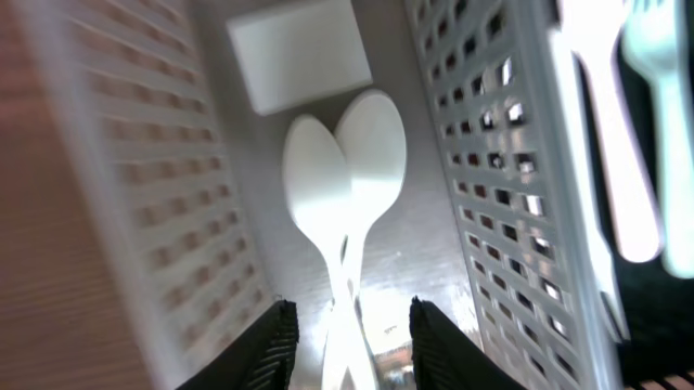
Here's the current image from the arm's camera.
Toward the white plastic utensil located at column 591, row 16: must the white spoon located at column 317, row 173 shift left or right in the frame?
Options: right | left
right
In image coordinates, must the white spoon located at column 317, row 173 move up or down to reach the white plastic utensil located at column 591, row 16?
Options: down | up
up
